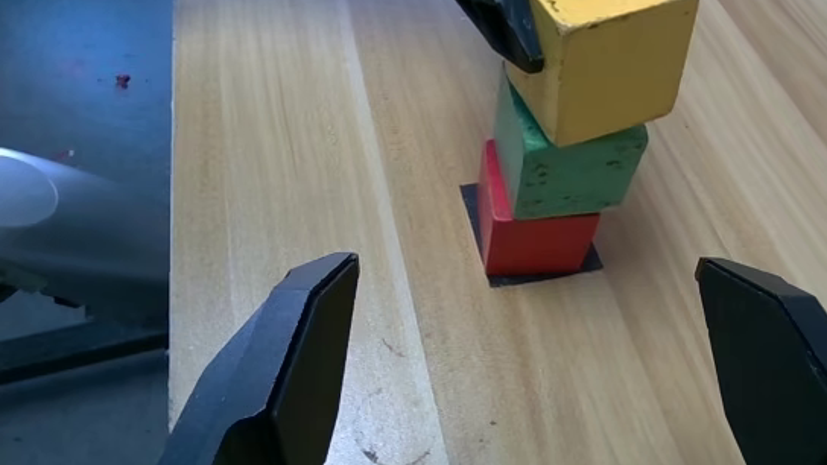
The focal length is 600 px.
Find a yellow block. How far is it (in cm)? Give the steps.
Pixel: (613, 8)
Edges: (538, 31), (686, 50)
Size in pixels = √((686 − 538)² + (50 − 31)²) = 149 px
Real size ≈ 4.1 cm
Distance from the camera = focal length × real size / size in pixels = 600 × 4.1 / 149 = 16.5 cm
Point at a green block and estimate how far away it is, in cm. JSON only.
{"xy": [583, 178], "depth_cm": 19.0}
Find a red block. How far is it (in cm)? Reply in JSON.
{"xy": [519, 246], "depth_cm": 22.1}
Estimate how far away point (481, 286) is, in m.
0.23
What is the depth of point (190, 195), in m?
0.25
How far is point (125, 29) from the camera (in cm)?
131.9
